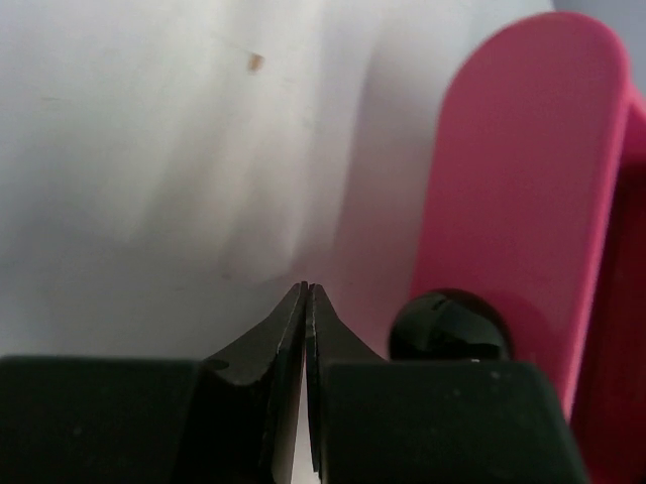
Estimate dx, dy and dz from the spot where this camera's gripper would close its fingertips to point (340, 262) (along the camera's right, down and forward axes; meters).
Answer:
(0.014, -0.010, 0.027)

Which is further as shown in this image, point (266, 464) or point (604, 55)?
point (604, 55)

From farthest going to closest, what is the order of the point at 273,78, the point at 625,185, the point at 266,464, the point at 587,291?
the point at 625,185, the point at 273,78, the point at 587,291, the point at 266,464

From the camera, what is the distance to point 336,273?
0.576 ft

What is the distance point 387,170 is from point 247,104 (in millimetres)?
86

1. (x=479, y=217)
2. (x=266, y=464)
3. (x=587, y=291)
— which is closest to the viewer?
(x=266, y=464)

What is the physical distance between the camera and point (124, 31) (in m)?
0.10

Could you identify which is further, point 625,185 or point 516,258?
point 625,185

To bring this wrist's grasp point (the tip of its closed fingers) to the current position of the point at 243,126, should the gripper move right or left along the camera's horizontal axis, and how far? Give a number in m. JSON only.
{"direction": "left", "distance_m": 0.020}

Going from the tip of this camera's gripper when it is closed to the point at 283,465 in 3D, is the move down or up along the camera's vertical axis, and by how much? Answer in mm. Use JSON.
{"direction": "down", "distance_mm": 28}

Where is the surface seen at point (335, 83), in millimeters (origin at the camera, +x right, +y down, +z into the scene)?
(5, -67, 159)

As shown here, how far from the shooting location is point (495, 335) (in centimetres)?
9.3

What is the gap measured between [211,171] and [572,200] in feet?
0.33

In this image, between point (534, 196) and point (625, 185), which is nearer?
point (534, 196)

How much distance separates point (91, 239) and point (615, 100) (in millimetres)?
130

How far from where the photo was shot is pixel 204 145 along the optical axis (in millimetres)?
120

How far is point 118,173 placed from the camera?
103 mm

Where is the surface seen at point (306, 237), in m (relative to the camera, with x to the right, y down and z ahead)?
(-0.007, -0.004, 0.159)

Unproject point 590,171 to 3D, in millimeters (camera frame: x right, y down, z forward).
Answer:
(62, -18, 91)

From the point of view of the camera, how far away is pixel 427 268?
0.12m

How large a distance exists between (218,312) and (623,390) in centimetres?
19.4

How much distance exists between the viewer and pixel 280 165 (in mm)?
143

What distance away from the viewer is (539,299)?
0.10 m

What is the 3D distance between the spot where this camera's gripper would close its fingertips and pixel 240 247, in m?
0.03

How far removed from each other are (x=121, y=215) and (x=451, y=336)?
90 mm

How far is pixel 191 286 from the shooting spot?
12.3 centimetres

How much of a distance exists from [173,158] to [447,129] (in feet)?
0.27
